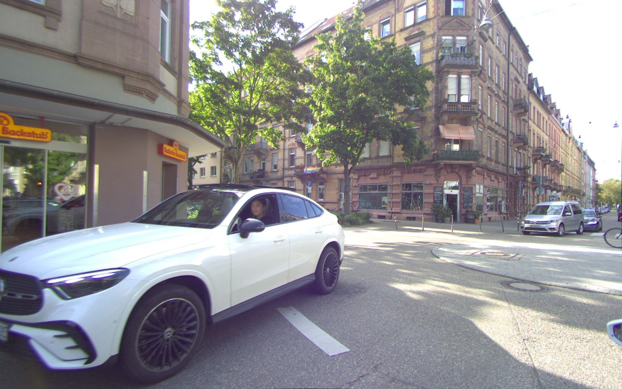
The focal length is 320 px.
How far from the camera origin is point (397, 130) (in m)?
22.0

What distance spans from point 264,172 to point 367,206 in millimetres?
16094

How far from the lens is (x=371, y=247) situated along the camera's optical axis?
10.0 meters

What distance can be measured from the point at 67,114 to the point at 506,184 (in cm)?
3585

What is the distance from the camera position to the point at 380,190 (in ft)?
92.4

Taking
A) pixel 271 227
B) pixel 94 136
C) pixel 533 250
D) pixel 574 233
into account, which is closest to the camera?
pixel 271 227

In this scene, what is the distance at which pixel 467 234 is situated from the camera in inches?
574

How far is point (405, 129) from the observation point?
21757 millimetres

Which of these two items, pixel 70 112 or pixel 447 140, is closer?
pixel 70 112

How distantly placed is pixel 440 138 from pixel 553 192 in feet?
129

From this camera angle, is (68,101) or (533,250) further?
(533,250)

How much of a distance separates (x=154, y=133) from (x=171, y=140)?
0.72m

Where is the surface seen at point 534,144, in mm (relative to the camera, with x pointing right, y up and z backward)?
(30677, 7022, -44333)

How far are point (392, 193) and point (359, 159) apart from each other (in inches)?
174

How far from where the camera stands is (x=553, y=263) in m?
7.15

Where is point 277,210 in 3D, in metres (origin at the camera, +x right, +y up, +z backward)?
(-0.49, -0.18, -4.41)

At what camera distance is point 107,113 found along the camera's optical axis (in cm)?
646

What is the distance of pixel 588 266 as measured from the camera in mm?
6860

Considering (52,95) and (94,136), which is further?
(94,136)

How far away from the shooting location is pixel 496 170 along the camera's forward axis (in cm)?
3034

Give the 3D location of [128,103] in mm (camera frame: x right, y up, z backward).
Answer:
(-3690, 1782, -6349)

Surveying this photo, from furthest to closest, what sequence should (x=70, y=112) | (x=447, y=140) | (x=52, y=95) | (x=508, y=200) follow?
(x=508, y=200) > (x=447, y=140) > (x=70, y=112) > (x=52, y=95)

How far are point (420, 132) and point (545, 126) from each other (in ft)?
121
